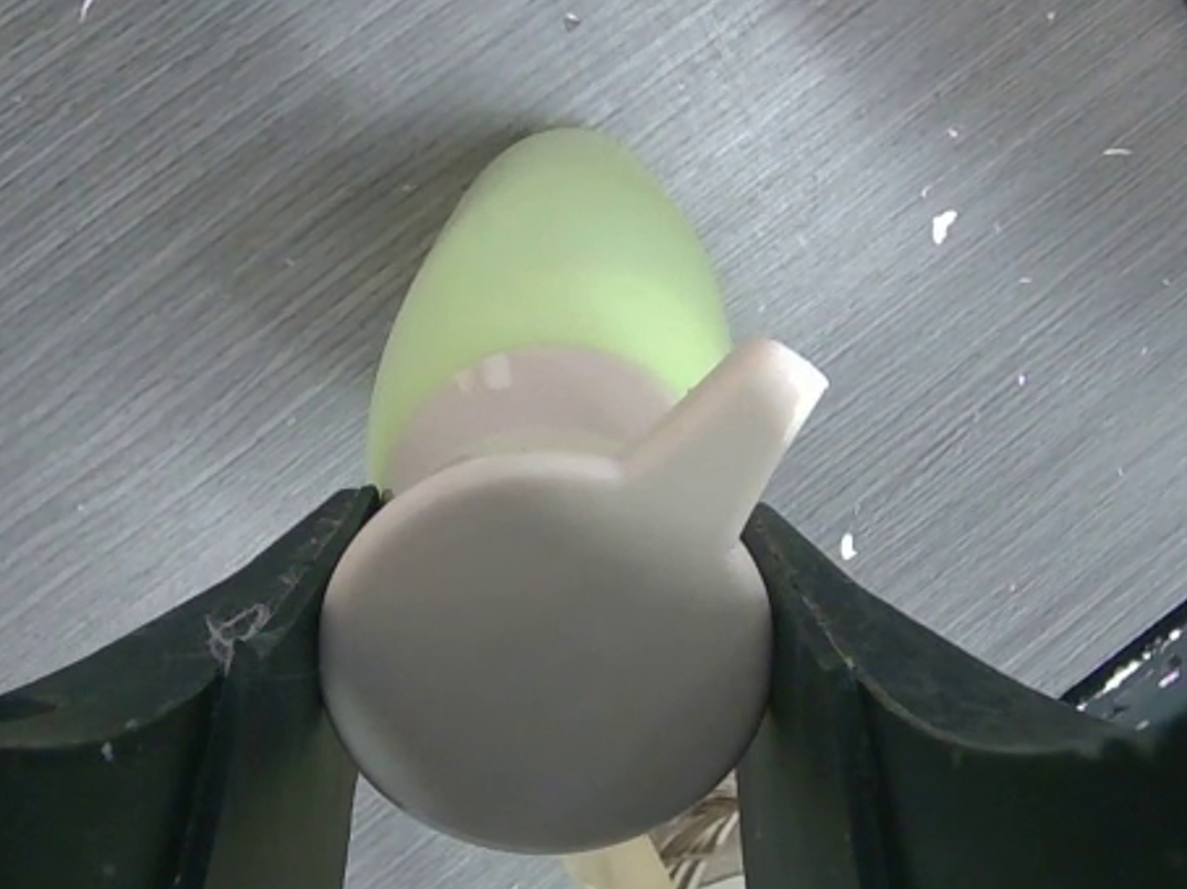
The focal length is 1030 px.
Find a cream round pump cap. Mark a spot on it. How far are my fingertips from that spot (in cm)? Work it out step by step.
Where the fingertips would meet: at (544, 515), depth ≈ 14.9 cm
Cream round pump cap: at (545, 623), depth ≈ 10.9 cm
Ahead = object depth - fingertip depth = 10.9 - 14.9 = -4.0 cm
Right of the fingertips ≈ 0.1 cm
Down from the fingertips ≈ 0.7 cm
Straight-line distance = √(ahead² + right² + down²) = √((-4.0)² + 0.1² + 0.7²) = 4.1 cm
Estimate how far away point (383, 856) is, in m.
0.323
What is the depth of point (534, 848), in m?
0.111
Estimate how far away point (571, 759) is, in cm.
11.0
